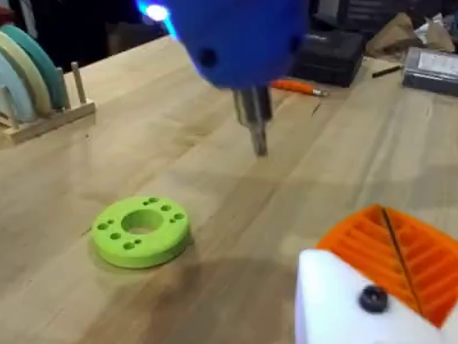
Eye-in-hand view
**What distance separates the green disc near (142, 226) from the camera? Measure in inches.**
It's roughly 16.1 inches from the lens.

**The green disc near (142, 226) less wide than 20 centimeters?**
yep

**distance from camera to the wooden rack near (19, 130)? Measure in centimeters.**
Depth: 51.8 centimeters.

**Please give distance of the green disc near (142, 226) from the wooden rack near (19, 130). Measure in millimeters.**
Straight line: 246 millimeters.

